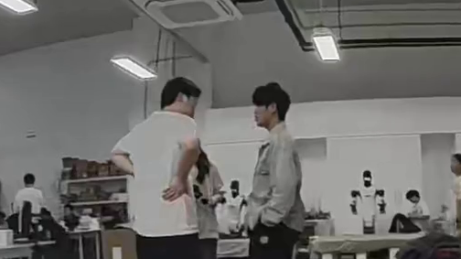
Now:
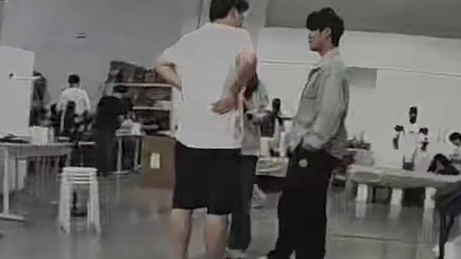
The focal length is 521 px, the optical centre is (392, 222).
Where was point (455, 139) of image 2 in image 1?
[412, 197]
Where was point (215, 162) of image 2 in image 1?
[175, 249]
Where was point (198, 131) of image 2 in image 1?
[153, 220]
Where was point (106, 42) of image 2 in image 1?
[56, 139]
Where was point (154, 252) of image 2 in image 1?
out of view
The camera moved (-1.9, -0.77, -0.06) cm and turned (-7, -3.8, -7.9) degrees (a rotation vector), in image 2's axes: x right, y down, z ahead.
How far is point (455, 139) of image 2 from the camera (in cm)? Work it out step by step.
In image 1: (412, 197)
Lens distortion: small
With the camera's turn undone = (412, 197) rotated by (7, 3.8, 7.9) degrees = (455, 138)
Disparity in y = 138 − 139 = -1 px, too small to triangulate
Estimated depth ≈ 885.0 cm
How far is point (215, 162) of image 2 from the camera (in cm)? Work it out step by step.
In image 1: (175, 249)
Lens distortion: too large to triangulate
Estimated depth ≈ 284.2 cm
